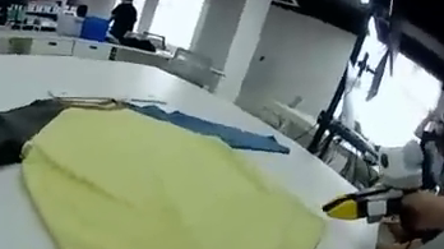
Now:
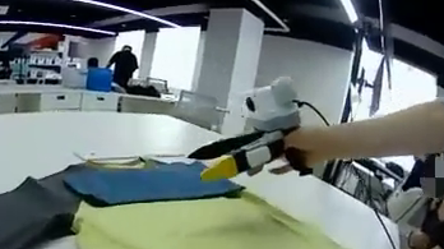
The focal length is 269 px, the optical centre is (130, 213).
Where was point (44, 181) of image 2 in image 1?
[7, 114]
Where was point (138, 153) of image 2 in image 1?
[112, 95]
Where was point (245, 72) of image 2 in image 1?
[247, 39]
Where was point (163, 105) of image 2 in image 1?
[158, 60]
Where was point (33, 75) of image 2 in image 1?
[30, 23]
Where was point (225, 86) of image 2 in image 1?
[224, 50]
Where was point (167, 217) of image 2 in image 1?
[124, 155]
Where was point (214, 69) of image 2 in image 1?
[215, 32]
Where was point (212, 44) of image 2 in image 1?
[216, 7]
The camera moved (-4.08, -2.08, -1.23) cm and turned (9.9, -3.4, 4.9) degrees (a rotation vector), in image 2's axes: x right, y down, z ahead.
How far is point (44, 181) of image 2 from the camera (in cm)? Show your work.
Match in image 1: (7, 114)
Lens distortion: too large to triangulate
Estimated depth ≈ 39.2 cm
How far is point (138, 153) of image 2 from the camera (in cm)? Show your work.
Match in image 1: (112, 95)
Lens distortion: too large to triangulate
Estimated depth ≈ 60.0 cm
